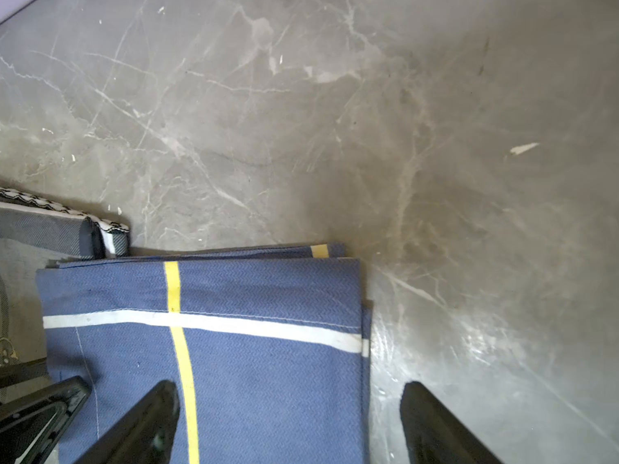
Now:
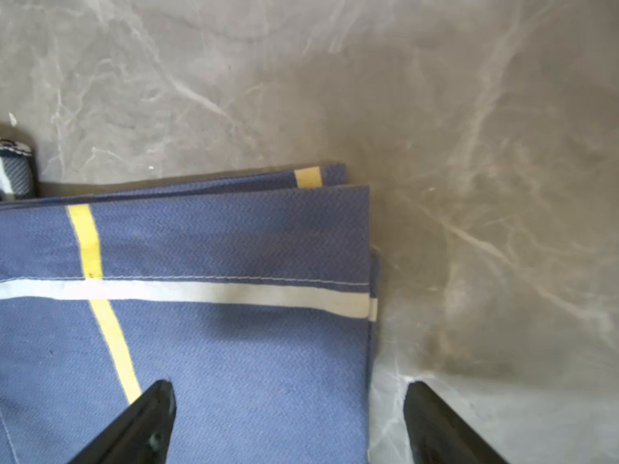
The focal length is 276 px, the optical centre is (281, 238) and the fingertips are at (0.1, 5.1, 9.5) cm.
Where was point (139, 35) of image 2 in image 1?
[198, 163]
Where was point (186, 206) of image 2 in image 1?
[239, 266]
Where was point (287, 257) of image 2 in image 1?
[304, 304]
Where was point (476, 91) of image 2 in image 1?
[397, 192]
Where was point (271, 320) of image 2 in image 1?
[292, 351]
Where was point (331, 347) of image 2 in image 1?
[335, 375]
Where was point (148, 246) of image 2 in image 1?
[211, 292]
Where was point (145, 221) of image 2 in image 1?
[211, 275]
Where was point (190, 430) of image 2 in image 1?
[227, 440]
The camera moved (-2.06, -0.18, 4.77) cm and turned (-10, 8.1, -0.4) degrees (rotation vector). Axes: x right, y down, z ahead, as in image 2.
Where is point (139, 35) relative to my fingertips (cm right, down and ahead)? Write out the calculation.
In image 1: (198, 163)
Lens distortion: small
Corrected for the turn = (198, 163) rotated by (10, -8.1, 0.4) degrees = (146, 101)
Shift in y = 101 − 35 = 66 px
Pixels from centre = 101 − 238 = -137 px
Depth = (focal length × move down − pixels from centre × move ahead) / shift = (276 × (-0.18) − (-137) × 4.77) / 66 = (-49.68 − (-653.49)) / 66 = 603.81 / 66 = 9.1 cm
Right of the camera ≈ -4.7 cm
Down from the camera ≈ -6.3 cm
From the fingertips = (right, down, depth) − fingertips = (-4.7, -6.3, 9.1) − (0.1, 5.1, 9.5) = (-4.8, -11.4, -0.4) cm
Between the fingers? no
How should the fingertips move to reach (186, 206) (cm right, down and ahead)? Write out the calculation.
In image 1: (239, 266)
Lens distortion: small, but non-square pixels can throw off triangulation
Estimated depth ≈ 10.3 cm
Right of the camera = (x − centre x) × depth / focal length = (186 − 281) × 10.3 / 276 = -3.5 cm
Down from the camera = (y − centre y) × depth / focal length = (206 − 238) × 10.3 / 276 = -1.2 cm
From the fingertips = (right, down, depth) − fingertips = (-3.5, -1.2, 10.3) − (0.1, 5.1, 9.5) = (-3.6, -6.3, 0.8) cm
Between the fingers? no
